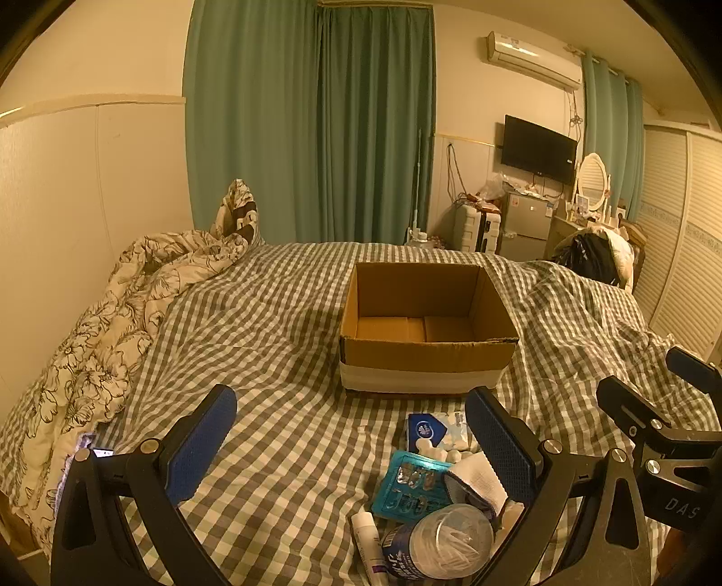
[request] Tell me which of the point at 484,425 and the point at 351,94 is more distant from the lens.
[reply] Of the two, the point at 484,425 and the point at 351,94, the farther is the point at 351,94.
[request] The point at 127,185 is how far from the point at 218,318?
[reply] In the real scene, the point at 218,318 and the point at 127,185 are separated by 16.9in, point to point.
[request] Tell me how far it is between the point at 281,390 and the point at 428,306.
[reply] Going straight from the point at 281,390 to the point at 428,306 covers 11.7in.
[request] whats closer to the camera the point at 428,306 or the point at 281,390
[reply] Of the point at 428,306 and the point at 281,390, the lower depth value goes to the point at 281,390.
[request] what is distance of the point at 137,342 to the camera
[reply] The distance from the camera to the point at 137,342 comes out to 14.1in.
